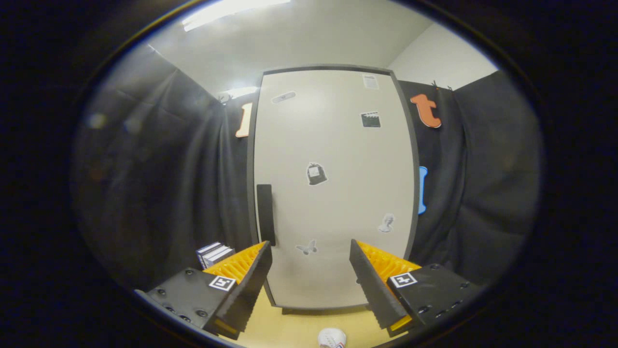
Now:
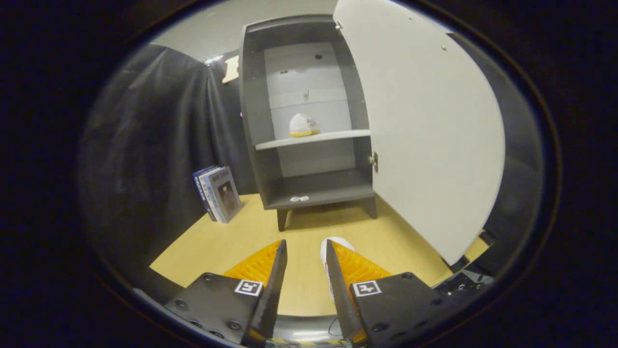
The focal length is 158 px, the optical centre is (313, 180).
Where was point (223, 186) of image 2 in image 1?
hidden
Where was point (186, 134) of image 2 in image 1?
[193, 191]
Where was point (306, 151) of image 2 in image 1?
hidden
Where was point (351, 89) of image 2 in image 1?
hidden
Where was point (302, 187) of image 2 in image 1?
hidden
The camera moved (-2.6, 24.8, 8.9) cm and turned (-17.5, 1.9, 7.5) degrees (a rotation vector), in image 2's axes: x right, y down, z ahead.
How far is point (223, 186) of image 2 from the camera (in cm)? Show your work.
In image 1: hidden, so can't triangulate
Depth by eye ≈ 61.5 cm
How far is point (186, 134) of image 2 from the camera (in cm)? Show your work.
In image 1: (193, 191)
Lens distortion: too large to triangulate
Depth by eye ≈ 64.8 cm
